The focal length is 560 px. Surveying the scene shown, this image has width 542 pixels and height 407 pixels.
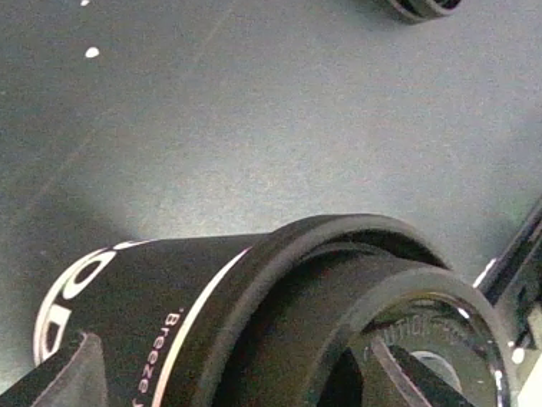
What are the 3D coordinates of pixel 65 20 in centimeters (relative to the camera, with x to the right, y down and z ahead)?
(-7.0, -6.2, 18.4)

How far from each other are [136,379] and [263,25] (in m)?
0.18

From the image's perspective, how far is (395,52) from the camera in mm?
309

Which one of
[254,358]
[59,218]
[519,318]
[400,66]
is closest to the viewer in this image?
[254,358]

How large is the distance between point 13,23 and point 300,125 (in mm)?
131

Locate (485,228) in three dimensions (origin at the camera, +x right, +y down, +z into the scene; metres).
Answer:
(0.138, 0.016, 0.375)

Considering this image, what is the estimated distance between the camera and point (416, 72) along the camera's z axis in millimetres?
322

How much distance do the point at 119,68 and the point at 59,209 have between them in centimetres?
5.5

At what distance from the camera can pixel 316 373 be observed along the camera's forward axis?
0.09 m

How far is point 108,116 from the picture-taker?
0.642 feet

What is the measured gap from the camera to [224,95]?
23.0 cm

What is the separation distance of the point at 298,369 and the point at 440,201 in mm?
268

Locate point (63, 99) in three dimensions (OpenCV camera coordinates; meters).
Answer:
(-0.070, -0.035, 0.184)

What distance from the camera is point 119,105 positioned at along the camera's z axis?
0.651 feet

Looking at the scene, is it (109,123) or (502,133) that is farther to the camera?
(502,133)

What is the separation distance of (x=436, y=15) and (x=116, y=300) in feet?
0.77

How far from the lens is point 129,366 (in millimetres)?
114

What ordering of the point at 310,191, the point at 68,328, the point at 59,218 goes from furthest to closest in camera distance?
the point at 310,191 > the point at 59,218 > the point at 68,328

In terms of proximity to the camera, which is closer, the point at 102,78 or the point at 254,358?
the point at 254,358

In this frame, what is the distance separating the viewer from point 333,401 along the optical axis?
3.74 inches

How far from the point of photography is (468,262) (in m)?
0.36

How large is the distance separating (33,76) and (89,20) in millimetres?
29

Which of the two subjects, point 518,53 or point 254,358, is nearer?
point 254,358
